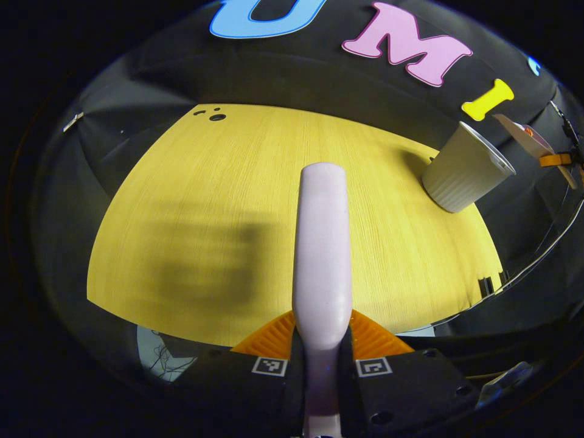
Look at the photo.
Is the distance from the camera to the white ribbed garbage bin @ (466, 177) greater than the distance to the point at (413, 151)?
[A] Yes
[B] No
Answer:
B
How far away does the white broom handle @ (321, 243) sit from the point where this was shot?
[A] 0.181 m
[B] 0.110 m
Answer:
B
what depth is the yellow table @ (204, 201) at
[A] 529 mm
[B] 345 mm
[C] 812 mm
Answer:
B
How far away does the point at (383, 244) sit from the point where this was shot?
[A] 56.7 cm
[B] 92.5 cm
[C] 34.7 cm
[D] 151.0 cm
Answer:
C
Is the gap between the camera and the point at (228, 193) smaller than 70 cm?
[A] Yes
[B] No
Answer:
A
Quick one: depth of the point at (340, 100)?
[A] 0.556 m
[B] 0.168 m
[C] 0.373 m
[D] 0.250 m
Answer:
A
